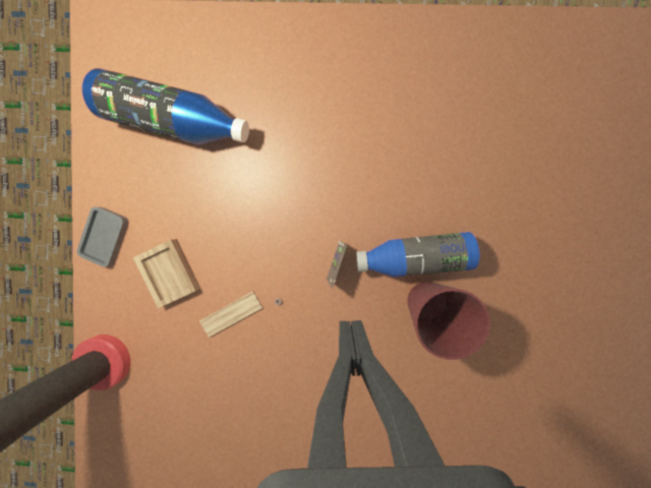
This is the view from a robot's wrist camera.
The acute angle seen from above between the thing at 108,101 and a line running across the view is 15°.
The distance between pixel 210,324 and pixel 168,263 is 11.9 cm.
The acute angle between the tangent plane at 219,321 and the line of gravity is 90°.
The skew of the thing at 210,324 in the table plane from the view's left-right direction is 29°.
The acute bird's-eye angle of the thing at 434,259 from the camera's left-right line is 6°.
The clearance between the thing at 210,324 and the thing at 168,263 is 4.5 cm.
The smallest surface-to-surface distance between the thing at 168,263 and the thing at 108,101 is 15.1 cm.
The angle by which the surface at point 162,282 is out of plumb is 89°.
